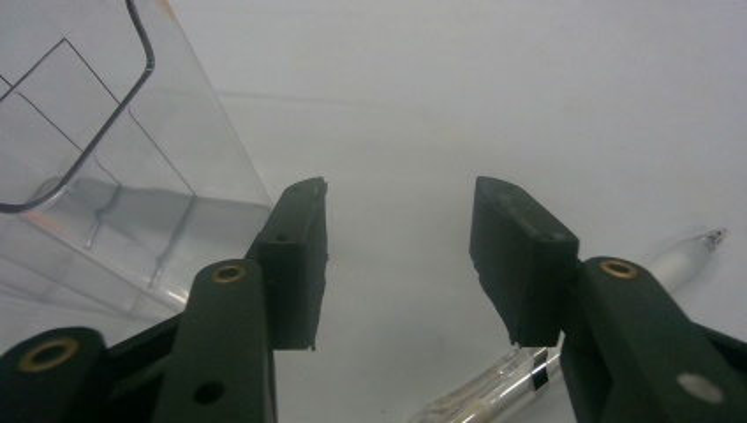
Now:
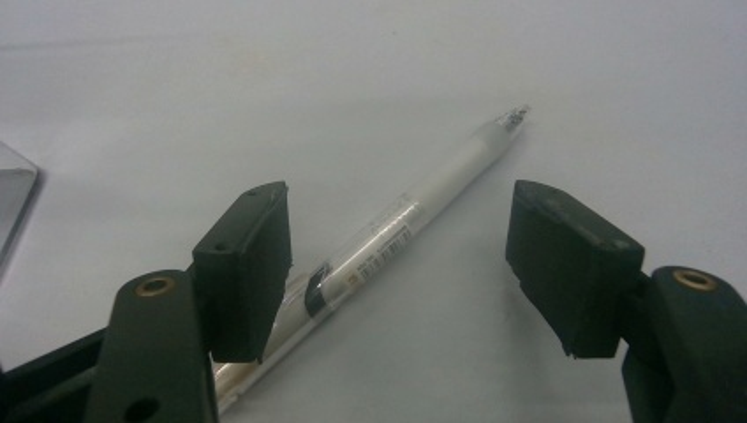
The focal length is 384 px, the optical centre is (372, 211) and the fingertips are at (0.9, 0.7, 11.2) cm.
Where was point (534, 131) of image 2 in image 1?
[726, 251]
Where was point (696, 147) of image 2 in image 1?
out of view
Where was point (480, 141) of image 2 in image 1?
[682, 256]
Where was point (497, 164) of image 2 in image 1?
[692, 277]
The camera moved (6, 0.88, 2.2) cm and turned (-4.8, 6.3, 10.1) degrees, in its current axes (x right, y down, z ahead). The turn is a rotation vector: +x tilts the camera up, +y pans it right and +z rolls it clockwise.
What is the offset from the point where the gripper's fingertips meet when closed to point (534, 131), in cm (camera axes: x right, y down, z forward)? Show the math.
Same point in image 1: (726, 251)
Lens distortion: small
Corrected for the turn = (726, 251) rotated by (4.8, -6.3, -10.1) degrees = (654, 163)
Shift in x = 654 - 534 = 120 px
Pixels from centre = 654 - 372 = 282 px
Depth = (focal length * move right - pixels from centre * move ahead) / shift = (384 * 6 - 282 * 2.2) / 120 = (2304 - 620.4) / 120 = 1683.6 / 120 = 14.0 cm
Right of the camera = (x - centre x) * depth / focal length = (534 - 372) * 14.0 / 384 = 5.9 cm
Down from the camera = (y - centre y) * depth / focal length = (131 - 211) * 14.0 / 384 = -2.9 cm
From the fingertips = (right, down, depth) - fingertips = (5.9, -2.9, 14.0) - (0.9, 0.7, 11.2) = (5.0, -3.6, 2.8) cm
Between the fingers? no
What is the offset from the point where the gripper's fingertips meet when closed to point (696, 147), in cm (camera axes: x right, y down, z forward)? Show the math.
Same point in image 1: out of view, so can't triangulate
Estimated depth ~ 12.7 cm
Right of the camera = (x - centre x) * depth / focal length = (696 - 372) * 12.7 / 384 = 10.7 cm
Down from the camera = (y - centre y) * depth / focal length = (147 - 211) * 12.7 / 384 = -2.1 cm
From the fingertips = (right, down, depth) - fingertips = (10.7, -2.1, 12.7) - (0.9, 0.7, 11.2) = (9.8, -2.8, 1.5) cm
Between the fingers? no
